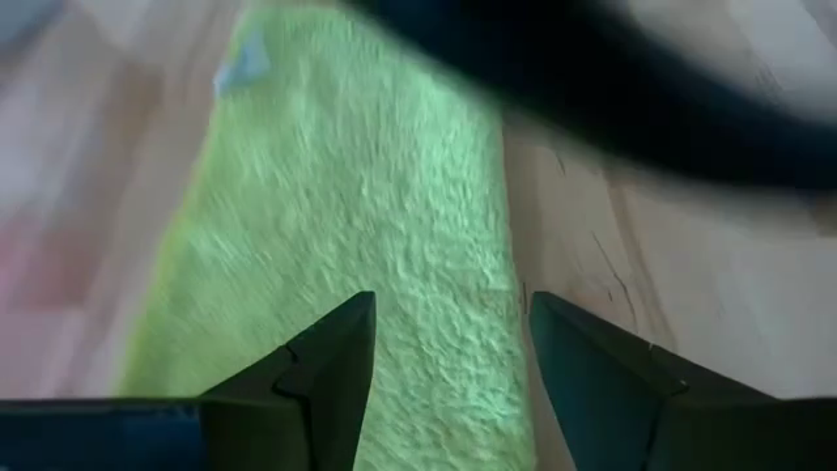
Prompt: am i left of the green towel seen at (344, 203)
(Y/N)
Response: N.

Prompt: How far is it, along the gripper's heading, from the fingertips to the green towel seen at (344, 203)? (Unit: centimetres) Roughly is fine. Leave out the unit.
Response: 8

